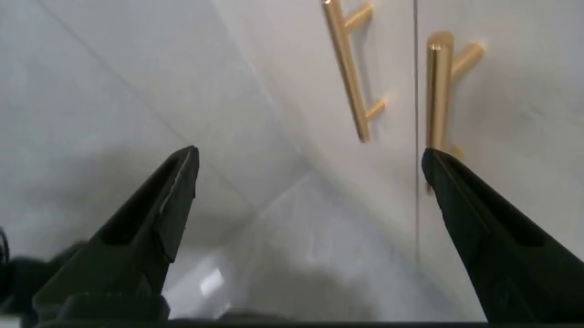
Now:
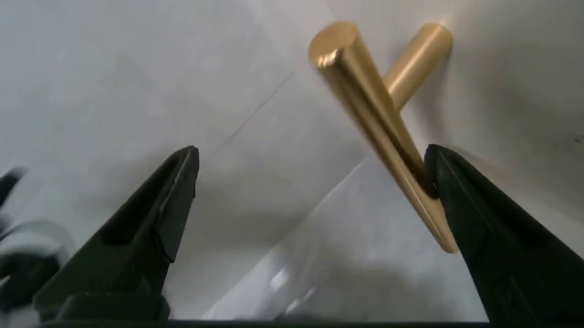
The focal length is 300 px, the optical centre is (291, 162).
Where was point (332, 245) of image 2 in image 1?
[274, 249]
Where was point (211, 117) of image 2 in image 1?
[173, 121]
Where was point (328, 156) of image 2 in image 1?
[278, 166]
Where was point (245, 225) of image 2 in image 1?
[192, 227]
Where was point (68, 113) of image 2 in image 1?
[23, 101]
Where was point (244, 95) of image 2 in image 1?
[208, 103]
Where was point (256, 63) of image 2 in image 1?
[224, 76]
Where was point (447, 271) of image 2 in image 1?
[372, 275]
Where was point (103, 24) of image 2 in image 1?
[79, 19]
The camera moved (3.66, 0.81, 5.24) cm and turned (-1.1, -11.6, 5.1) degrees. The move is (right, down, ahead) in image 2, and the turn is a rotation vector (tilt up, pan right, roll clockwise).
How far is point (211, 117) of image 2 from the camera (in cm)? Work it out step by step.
Match in image 1: (173, 121)
Lens distortion: small
With the camera's turn undone = (173, 121) rotated by (1.1, 11.6, -5.1) degrees = (235, 125)
Disparity in x = 235 − 211 = 24 px
Pixels from centre = 235 − 291 = -56 px
Depth = (focal length × move right − pixels from centre × move ahead) / disparity = (300 × 3.66 − (-56) × 5.24) / 24 = (1098 − (-293.44)) / 24 = 1391.44 / 24 = 58.0 cm
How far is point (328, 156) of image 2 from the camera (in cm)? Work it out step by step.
Match in image 1: (278, 166)
Lens distortion: small
With the camera's turn undone = (278, 166) rotated by (1.1, 11.6, -5.1) degrees = (339, 159)
Disparity in x = 339 − 328 = 11 px
Pixels from centre = 339 − 291 = 48 px
Depth = (focal length × move right − pixels from centre × move ahead) / disparity = (300 × 3.66 − 48 × 5.24) / 11 = (1098 − 251.52) / 11 = 846.48 / 11 = 77.0 cm
